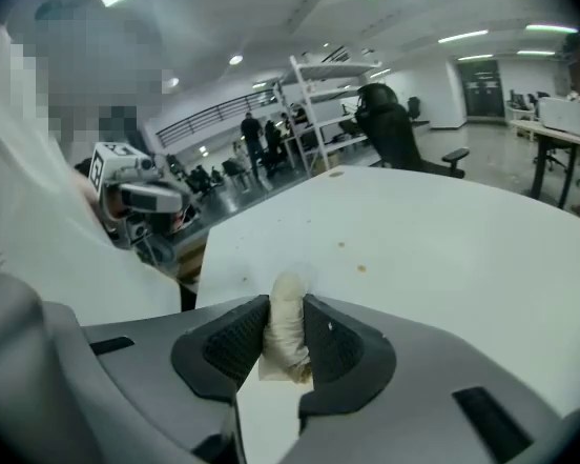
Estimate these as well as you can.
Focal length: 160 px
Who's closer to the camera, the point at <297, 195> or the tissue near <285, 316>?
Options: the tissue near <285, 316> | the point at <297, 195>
the tissue near <285, 316>
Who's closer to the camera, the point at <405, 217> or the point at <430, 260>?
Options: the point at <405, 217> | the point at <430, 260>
the point at <430, 260>
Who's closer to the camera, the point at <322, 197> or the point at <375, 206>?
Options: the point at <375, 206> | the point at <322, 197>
the point at <375, 206>
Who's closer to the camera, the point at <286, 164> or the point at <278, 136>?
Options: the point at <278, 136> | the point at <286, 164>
the point at <278, 136>
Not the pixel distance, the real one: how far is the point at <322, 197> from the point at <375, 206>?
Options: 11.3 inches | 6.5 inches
6.5 inches
